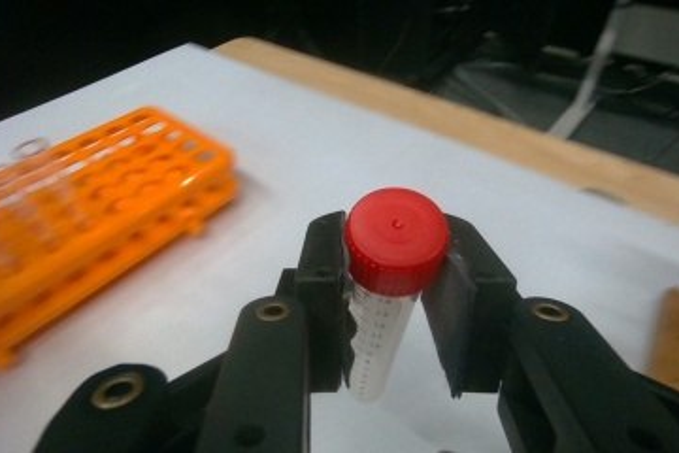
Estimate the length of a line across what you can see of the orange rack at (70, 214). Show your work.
Actual size: about 9.1 cm
Edges: (14, 164), (100, 286)
Apparent size = sqrt((100 - 14)^2 + (286 - 164)^2) = 149 px
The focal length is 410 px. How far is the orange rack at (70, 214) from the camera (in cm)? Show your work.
Distance from the camera = focal length * actual size / apparent size = 410 * 9.1 / 149 = 25.0 cm
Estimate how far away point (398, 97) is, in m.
0.493
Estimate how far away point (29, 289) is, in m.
0.232
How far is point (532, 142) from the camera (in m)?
0.422
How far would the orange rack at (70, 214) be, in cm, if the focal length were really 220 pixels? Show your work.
Distance from the camera = focal length * actual size / apparent size = 220 * 9.1 / 149 = 13.4 cm
